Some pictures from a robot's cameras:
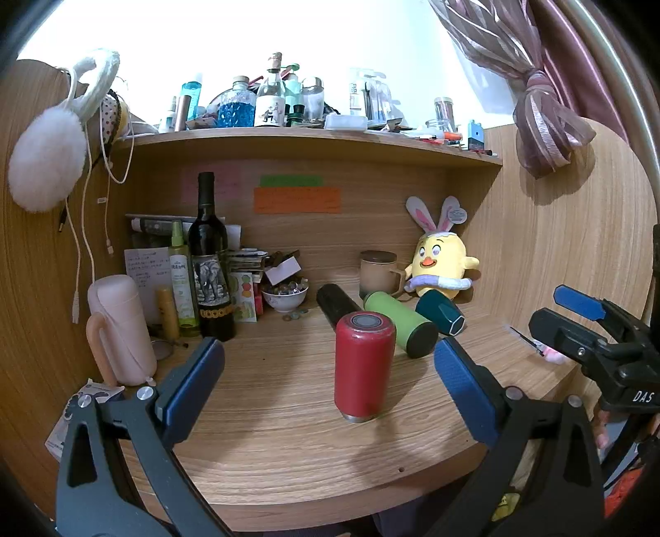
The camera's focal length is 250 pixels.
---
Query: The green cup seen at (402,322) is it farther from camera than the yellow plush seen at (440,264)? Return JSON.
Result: {"answer": false}
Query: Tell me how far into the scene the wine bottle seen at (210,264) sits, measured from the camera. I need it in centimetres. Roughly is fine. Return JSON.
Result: {"answer_cm": 38}
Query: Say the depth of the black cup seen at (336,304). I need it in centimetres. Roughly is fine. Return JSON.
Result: {"answer_cm": 47}
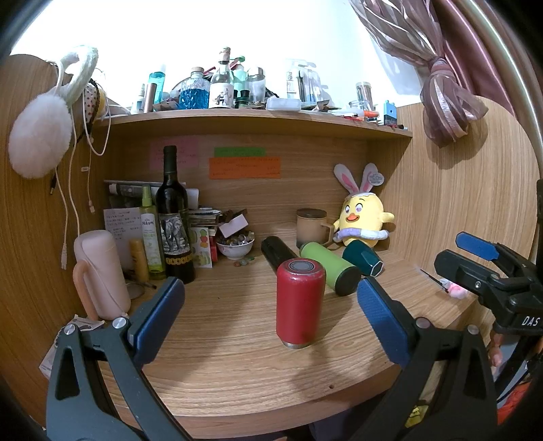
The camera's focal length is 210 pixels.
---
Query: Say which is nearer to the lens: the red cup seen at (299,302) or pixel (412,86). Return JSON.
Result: {"answer": "red cup seen at (299,302)"}
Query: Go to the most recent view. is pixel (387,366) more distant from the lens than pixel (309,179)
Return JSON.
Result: {"answer": false}
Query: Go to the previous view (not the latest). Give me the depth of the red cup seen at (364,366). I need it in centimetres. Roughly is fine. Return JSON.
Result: {"answer_cm": 23}
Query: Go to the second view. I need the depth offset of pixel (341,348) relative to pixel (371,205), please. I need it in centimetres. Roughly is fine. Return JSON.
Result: {"answer_cm": -31}
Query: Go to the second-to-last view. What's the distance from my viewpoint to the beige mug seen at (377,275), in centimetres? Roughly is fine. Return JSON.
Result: {"answer_cm": 58}
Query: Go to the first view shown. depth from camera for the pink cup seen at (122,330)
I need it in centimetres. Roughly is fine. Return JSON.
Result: {"answer_cm": 24}
